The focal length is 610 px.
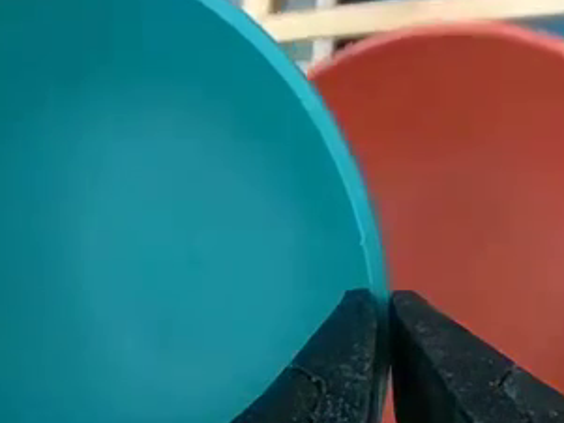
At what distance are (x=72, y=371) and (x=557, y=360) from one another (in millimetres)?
150

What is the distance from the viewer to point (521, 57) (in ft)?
0.540

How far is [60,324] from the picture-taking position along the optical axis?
17.1 centimetres

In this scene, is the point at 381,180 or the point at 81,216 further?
the point at 381,180

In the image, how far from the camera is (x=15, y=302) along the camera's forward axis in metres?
0.170

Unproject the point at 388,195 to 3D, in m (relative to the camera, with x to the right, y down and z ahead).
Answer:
(0.040, -0.006, 0.226)

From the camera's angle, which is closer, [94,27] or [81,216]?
[94,27]

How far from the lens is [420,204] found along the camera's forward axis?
222 millimetres

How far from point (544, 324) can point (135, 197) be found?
13.8 centimetres

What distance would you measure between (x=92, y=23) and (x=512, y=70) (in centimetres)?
11.4

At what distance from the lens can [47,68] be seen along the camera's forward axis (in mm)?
149

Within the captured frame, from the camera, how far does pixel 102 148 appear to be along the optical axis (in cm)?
16.2

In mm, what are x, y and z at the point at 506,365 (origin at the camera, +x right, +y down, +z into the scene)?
(28, 19, 73)

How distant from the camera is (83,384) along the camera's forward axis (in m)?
0.168

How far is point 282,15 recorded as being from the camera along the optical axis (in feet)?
1.015

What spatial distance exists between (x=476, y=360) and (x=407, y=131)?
5.73 inches

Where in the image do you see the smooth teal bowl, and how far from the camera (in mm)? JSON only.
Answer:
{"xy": [81, 208], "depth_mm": 169}

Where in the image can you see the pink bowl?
(548,227)

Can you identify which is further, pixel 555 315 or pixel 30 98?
pixel 555 315
